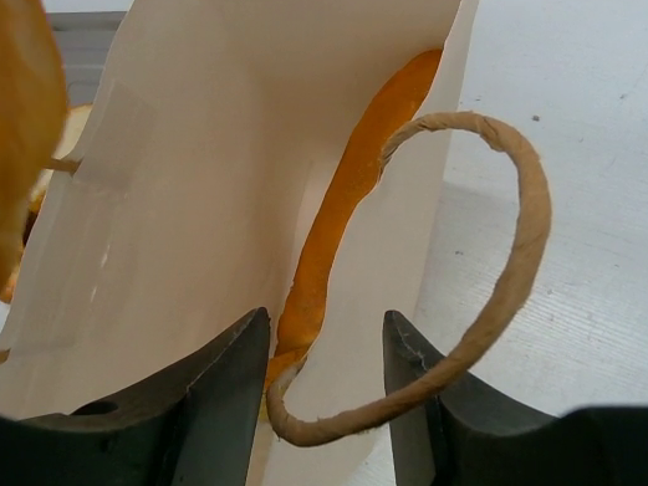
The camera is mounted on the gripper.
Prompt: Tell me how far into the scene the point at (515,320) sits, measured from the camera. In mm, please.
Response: Maybe 411 mm.

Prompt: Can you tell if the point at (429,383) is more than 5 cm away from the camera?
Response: Yes

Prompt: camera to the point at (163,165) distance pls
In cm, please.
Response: 22.8 cm or so.

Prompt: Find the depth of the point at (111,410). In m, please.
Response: I'd estimate 0.073 m.

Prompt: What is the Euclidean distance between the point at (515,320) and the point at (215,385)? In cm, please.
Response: approx 37.2 cm

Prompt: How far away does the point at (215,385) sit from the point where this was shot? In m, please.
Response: Around 0.091 m.

